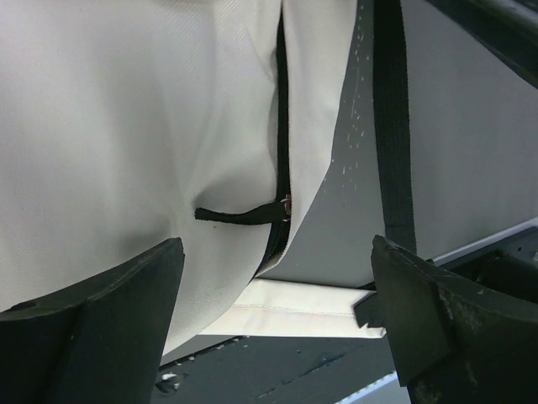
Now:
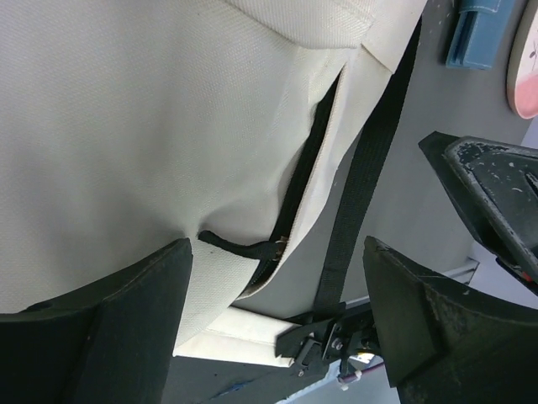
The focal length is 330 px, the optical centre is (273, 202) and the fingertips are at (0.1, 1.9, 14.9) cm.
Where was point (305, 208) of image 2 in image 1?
[300, 159]
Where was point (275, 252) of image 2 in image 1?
[284, 212]
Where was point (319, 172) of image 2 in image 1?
[303, 118]
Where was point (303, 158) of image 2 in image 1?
[282, 110]
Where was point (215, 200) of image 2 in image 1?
[201, 175]
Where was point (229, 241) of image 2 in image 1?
[226, 213]
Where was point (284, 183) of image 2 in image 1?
[272, 140]
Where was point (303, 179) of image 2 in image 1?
[286, 131]
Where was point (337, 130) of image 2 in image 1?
[303, 73]
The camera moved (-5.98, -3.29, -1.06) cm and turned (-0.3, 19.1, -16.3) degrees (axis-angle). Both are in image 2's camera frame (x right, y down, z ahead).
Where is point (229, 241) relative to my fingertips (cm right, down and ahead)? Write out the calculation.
Same point in image 1: (226, 213)
Lens distortion: small
With the camera's turn undone = (226, 213) rotated by (0.3, -19.1, 16.3) degrees = (104, 180)
Shift in x = 104 - 229 = -125 px
Pixels from centre = 104 - 273 = -169 px
Depth = (focal length × move right - pixels from centre × move ahead) / shift = (330 × (-5.98) - (-169) × (-1.06)) / (-125) = (-1973.4 - 179.14) / (-125) = -2152.54 / (-125) = 17.2 cm
Right of the camera = (x - centre x) × depth / focal length = (229 - 273) × 17.2 / 330 = -2.3 cm
Down from the camera = (y - centre y) × depth / focal length = (241 - 202) × 17.2 / 330 = 2.0 cm
Offset = (right, down, depth) - fingertips = (-2.3, 2.0, 17.2) - (0.1, 1.9, 14.9) = (-2.4, 0.1, 2.3) cm
Between the fingers? maybe
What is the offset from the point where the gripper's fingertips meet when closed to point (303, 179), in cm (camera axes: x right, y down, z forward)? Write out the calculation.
Same point in image 1: (286, 131)
Lens distortion: small
With the camera's turn undone = (286, 131) rotated by (0.3, -19.1, 16.3) degrees = (196, 118)
Shift in x = 196 - 303 = -107 px
Pixels from centre = 196 - 273 = -77 px
Depth = (focal length × move right - pixels from centre × move ahead) / shift = (330 × (-5.98) - (-77) × (-1.06)) / (-107) = (-1973.4 - 81.62) / (-107) = -2055.02 / (-107) = 19.2 cm
Right of the camera = (x - centre x) × depth / focal length = (303 - 273) × 19.2 / 330 = 1.7 cm
Down from the camera = (y - centre y) × depth / focal length = (179 - 202) × 19.2 / 330 = -1.3 cm
Offset = (right, down, depth) - fingertips = (1.7, -1.3, 19.2) - (0.1, 1.9, 14.9) = (1.6, -3.2, 4.3) cm
Between the fingers? no
